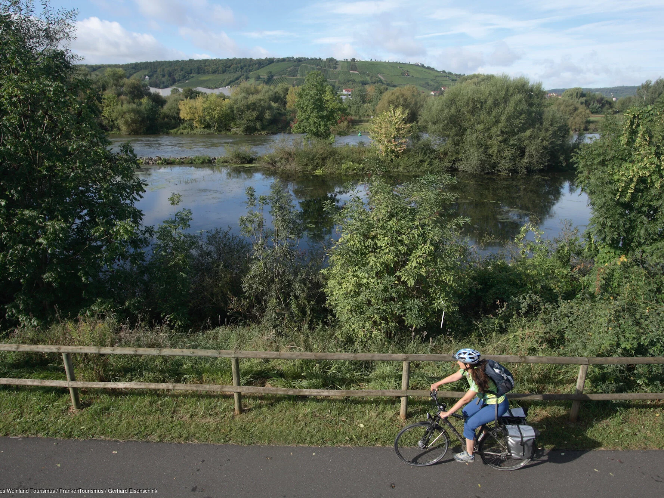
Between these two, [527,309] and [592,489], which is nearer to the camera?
[592,489]

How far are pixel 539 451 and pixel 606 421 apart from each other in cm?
121

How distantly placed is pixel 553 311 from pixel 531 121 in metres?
38.8

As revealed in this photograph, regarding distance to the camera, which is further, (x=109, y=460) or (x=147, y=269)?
(x=147, y=269)

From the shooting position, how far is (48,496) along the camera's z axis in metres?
4.44

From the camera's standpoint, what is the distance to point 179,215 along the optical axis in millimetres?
11325

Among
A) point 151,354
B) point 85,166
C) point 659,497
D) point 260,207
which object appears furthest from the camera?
point 260,207

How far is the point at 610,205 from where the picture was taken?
11962mm

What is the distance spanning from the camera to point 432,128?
42088 mm

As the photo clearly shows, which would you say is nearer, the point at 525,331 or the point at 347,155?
the point at 525,331

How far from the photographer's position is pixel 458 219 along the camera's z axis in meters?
8.56

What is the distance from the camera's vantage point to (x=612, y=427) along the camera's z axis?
5449mm

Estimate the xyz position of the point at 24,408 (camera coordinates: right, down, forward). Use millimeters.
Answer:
(-4012, 2082, 5779)

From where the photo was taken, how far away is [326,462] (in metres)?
4.89

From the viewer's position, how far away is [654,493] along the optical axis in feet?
14.5

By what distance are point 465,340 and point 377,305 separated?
6.62ft

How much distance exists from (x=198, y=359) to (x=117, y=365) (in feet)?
3.77

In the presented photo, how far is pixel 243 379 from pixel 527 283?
281 inches

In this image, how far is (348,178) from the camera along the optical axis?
129 ft

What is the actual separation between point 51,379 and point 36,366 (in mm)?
837

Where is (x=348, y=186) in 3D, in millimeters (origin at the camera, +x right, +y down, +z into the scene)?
(389, -1436, 10017)

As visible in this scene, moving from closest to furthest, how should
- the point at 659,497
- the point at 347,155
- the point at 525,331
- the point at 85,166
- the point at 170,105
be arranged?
the point at 659,497 < the point at 525,331 < the point at 85,166 < the point at 347,155 < the point at 170,105

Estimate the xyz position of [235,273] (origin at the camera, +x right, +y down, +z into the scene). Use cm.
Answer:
(-279, 70, 1270)
